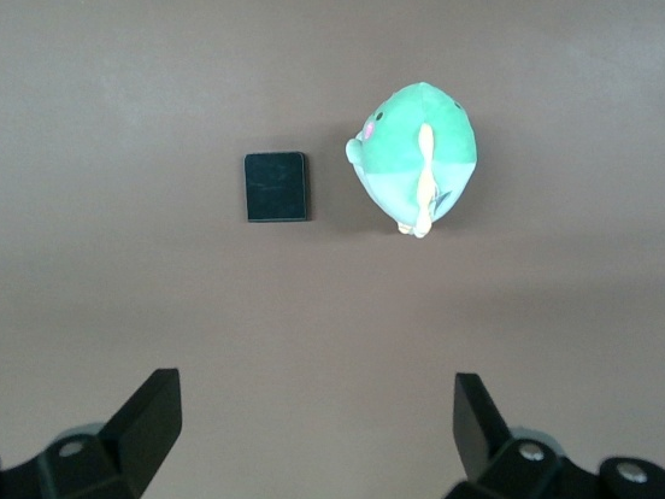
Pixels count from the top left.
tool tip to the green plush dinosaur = 25.6 centimetres
